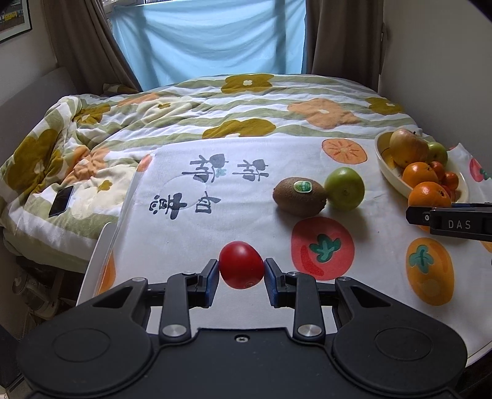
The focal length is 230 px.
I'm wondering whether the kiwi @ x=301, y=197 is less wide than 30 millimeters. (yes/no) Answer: no
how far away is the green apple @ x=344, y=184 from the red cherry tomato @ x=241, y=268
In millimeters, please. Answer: approx 178 millimeters
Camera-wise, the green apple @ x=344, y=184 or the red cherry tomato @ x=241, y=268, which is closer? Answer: The red cherry tomato is closer to the camera.
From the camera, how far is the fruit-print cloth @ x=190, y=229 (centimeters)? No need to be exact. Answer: I'd estimate 28 centimeters.
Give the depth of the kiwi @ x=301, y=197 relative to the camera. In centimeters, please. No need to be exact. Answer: Depth: 26 centimeters.
